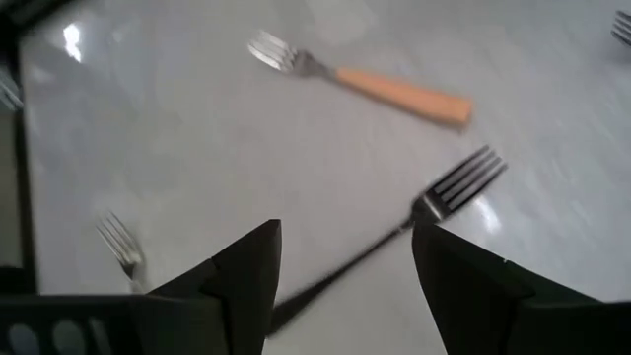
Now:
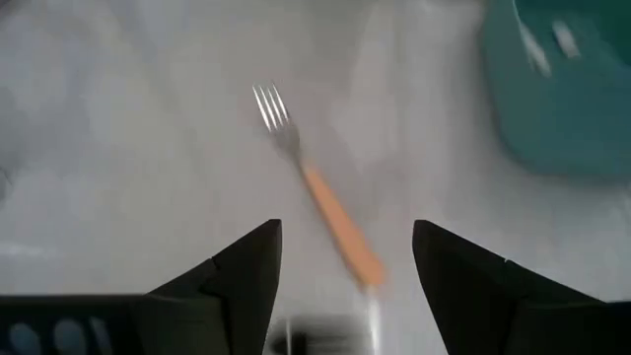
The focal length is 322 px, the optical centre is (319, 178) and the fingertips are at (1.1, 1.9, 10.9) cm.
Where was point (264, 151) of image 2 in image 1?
[290, 87]
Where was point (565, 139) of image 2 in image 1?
out of view
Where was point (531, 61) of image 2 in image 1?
out of view
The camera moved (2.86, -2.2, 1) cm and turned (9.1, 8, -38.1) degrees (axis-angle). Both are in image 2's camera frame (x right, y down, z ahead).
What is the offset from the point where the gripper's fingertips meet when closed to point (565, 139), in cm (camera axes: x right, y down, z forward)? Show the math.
In image 1: out of view, so can't triangulate
Depth ≈ 26.7 cm
Right of the camera ≈ 20.7 cm
Down from the camera ≈ -3.3 cm
Offset = (right, down, depth) - fingertips = (20.7, -3.3, 26.7) - (1.1, 1.9, 10.9) = (19.6, -5.2, 15.8) cm
Between the fingers? no
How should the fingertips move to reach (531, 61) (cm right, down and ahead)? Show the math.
In image 1: out of view, so can't triangulate
Depth ≈ 27.2 cm
Right of the camera ≈ 18.2 cm
Down from the camera ≈ -10.1 cm
Offset = (right, down, depth) - fingertips = (18.2, -10.1, 27.2) - (1.1, 1.9, 10.9) = (17.1, -12.0, 16.3) cm
Between the fingers? no
